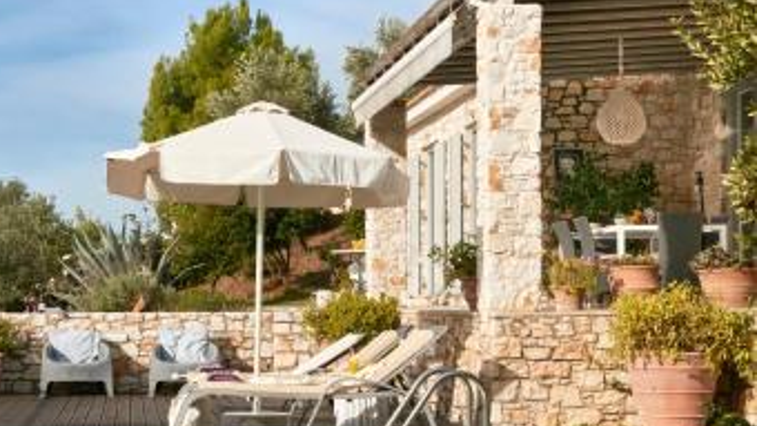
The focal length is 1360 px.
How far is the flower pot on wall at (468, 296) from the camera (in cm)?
1364.1
